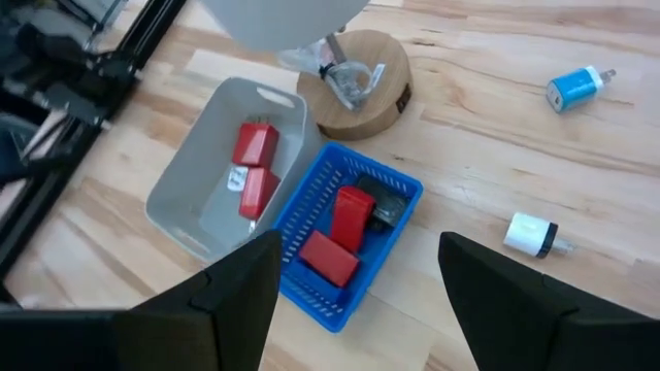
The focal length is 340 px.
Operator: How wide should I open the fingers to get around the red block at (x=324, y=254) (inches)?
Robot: 1.3
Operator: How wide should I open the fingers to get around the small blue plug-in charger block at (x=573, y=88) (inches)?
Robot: 1.1
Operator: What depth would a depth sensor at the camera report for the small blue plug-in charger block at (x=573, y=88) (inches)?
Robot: 12.2
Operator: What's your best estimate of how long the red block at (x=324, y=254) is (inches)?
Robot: 2.4
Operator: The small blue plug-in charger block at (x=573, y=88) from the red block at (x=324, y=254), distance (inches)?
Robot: 11.4
